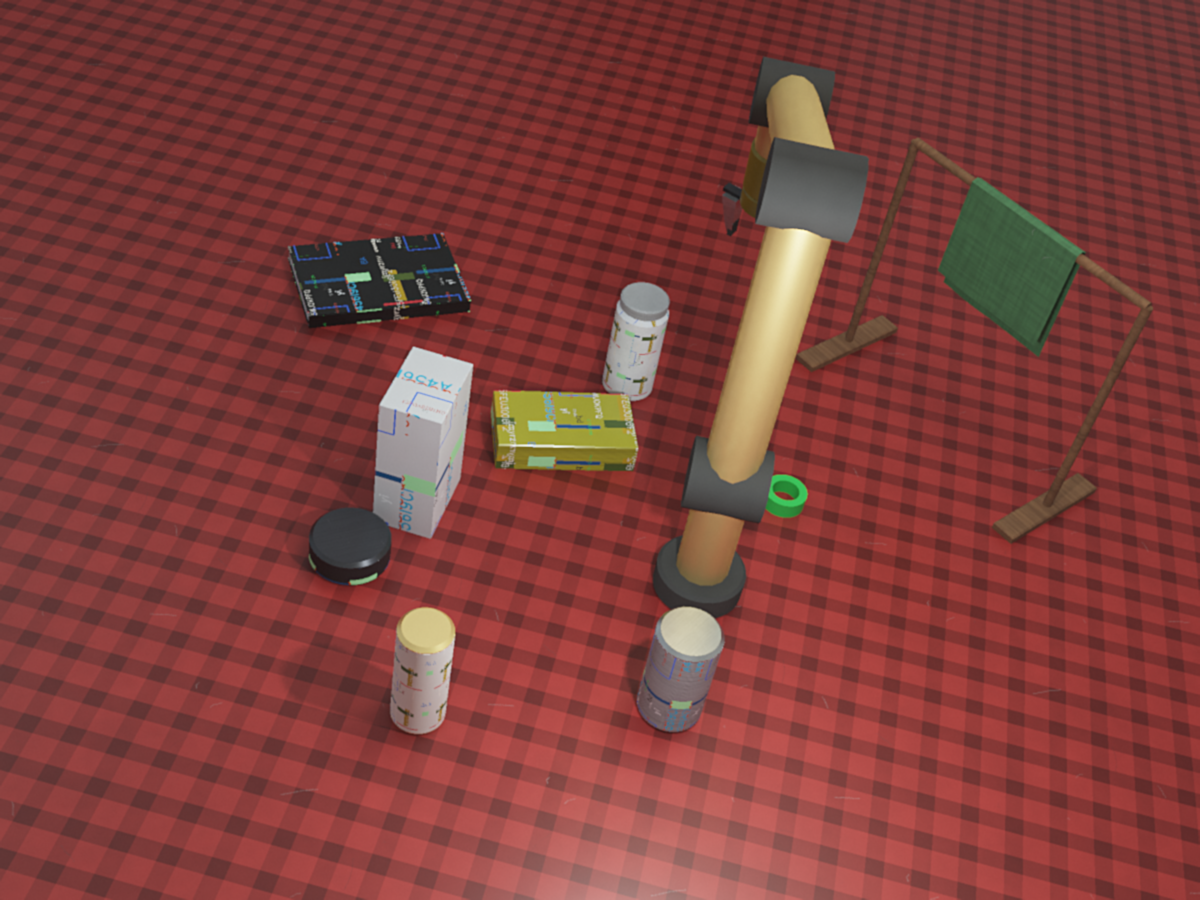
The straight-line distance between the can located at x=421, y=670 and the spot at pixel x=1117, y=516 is 90 cm.
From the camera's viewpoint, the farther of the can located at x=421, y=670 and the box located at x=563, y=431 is the box.
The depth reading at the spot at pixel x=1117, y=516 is 180 cm.
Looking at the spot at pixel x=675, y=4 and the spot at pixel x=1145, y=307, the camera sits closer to the spot at pixel x=1145, y=307.
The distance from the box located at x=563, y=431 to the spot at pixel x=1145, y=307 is 64 cm.
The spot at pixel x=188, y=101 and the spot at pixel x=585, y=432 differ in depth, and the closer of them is the spot at pixel x=585, y=432.
